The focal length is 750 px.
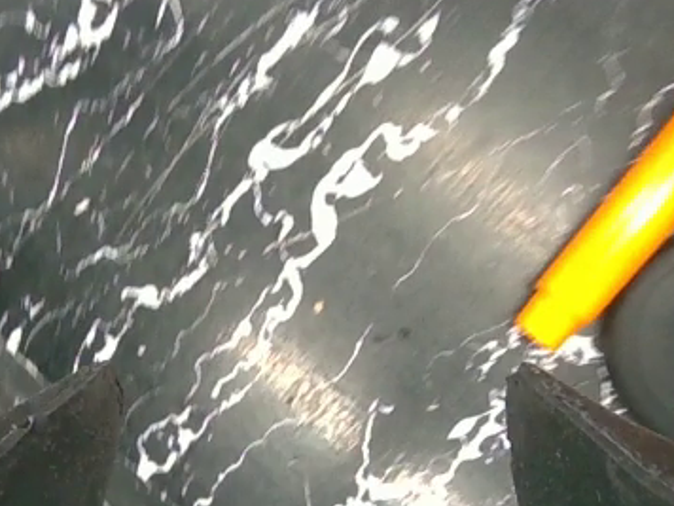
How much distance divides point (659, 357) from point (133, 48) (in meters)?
0.315

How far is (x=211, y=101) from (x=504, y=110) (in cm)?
15.4

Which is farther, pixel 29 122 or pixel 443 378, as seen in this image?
pixel 29 122

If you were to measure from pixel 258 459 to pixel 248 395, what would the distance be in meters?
0.035

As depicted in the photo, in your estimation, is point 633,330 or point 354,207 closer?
point 633,330

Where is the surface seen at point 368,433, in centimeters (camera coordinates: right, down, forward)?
(1.6, 9.5, 38.7)

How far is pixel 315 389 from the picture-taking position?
0.392 metres

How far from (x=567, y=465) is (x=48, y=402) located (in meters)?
0.081

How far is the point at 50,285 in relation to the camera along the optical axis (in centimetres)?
41.4

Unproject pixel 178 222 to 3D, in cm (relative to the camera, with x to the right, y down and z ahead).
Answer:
(-8.6, -1.6, 40.3)

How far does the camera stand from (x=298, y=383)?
393 millimetres

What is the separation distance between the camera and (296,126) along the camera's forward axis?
1.296 feet

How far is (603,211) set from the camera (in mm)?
352

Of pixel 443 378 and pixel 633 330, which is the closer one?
pixel 633 330

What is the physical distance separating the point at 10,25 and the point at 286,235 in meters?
0.200

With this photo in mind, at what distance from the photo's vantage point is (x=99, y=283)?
16.12 inches

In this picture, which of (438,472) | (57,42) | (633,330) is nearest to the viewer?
(633,330)

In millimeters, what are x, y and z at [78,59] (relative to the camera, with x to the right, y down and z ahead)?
(-144, -107, 413)

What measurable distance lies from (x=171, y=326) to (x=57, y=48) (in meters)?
0.168

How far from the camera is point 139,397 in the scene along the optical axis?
405 millimetres

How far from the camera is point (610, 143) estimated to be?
1.224ft

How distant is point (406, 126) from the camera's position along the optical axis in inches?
15.24

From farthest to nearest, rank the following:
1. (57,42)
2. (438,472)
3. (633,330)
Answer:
(57,42), (438,472), (633,330)
